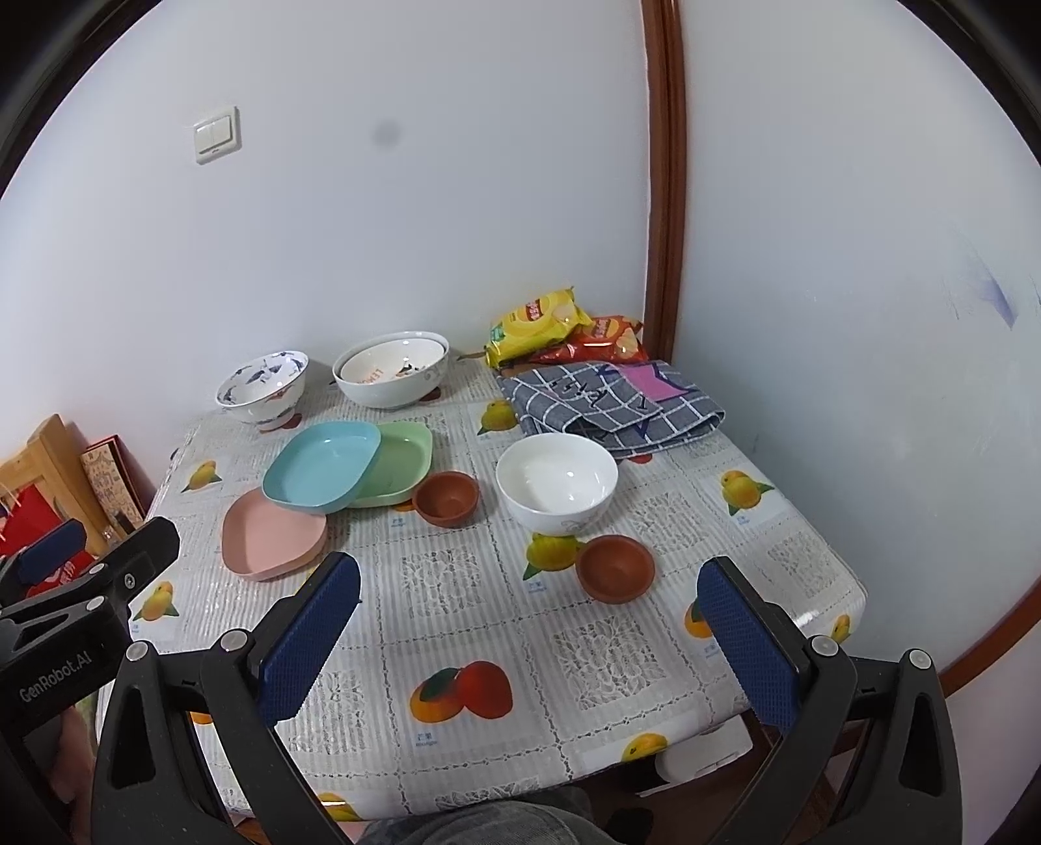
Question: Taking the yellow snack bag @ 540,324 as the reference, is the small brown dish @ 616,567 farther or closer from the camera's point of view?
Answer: Closer.

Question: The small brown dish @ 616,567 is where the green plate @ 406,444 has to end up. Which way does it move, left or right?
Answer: Right.

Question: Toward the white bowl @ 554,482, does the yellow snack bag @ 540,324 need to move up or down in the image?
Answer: Down.

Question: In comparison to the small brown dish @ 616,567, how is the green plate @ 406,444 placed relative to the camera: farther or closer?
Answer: Farther.

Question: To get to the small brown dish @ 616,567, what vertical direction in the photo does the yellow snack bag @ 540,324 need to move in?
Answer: Down.

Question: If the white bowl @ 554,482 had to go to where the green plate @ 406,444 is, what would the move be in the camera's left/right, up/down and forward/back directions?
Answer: Left by 7.5 inches, up by 1.7 inches, forward by 2.8 inches.

